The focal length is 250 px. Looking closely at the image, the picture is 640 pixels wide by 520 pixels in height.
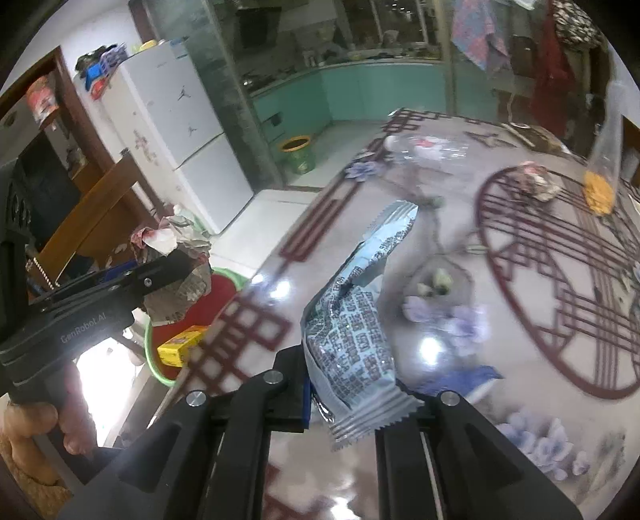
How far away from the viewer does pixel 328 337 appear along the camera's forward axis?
0.079 metres

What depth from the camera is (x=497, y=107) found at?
741 millimetres

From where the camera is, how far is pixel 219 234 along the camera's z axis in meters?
1.724

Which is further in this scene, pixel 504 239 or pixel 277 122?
pixel 277 122

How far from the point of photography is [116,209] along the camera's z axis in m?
1.615

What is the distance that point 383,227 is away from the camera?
9.3cm

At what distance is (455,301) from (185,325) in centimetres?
52.9

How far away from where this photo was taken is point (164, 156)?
1.181 meters

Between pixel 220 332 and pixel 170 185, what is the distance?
1618 millimetres

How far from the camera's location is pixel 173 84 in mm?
967

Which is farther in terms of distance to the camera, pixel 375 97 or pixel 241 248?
pixel 375 97

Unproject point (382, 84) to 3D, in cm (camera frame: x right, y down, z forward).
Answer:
(63.0, -190.5, 194.5)

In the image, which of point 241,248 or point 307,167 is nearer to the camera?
point 241,248

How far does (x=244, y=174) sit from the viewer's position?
177.8 cm

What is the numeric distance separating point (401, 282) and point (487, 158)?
0.345m

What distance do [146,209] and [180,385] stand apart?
77.95 inches

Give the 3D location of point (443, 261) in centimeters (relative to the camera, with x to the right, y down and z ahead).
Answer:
(13.8, -1.0, 25.3)

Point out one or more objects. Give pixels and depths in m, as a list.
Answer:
- blue wrapper (352, 324): 0.078 m
